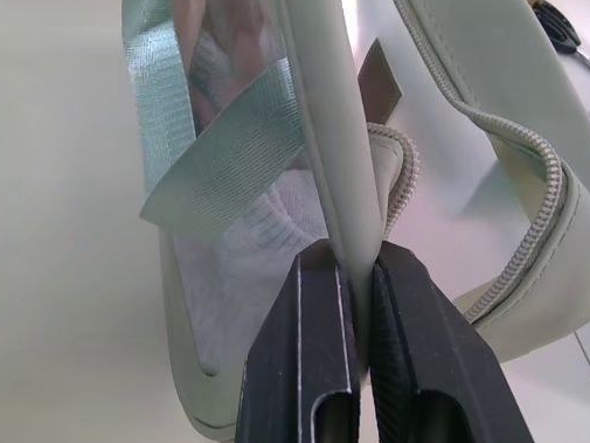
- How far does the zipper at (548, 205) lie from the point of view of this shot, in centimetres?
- 9.5cm
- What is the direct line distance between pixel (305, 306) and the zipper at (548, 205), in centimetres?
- 6.0cm
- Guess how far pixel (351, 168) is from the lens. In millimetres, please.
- 79mm
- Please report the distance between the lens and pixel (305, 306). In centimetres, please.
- 6.8cm
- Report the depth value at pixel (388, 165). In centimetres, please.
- 9.5cm
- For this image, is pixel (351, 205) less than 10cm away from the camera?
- yes
